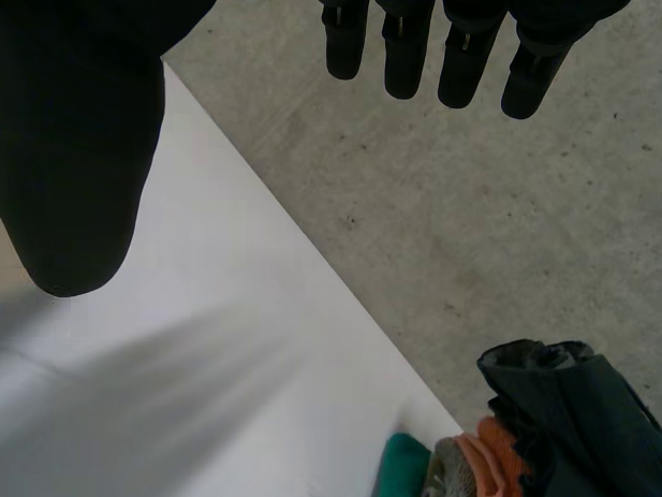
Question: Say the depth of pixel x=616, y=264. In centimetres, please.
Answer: 58.0 centimetres or so.

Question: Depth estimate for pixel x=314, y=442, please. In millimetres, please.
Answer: It's about 356 millimetres away.

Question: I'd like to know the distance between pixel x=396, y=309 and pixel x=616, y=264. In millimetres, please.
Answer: Straight line: 313 millimetres.

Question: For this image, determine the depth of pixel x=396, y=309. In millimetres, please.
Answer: Depth: 681 millimetres.

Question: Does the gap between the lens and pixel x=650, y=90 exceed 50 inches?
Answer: No.

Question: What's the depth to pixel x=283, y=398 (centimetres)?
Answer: Looks like 36.4 centimetres.

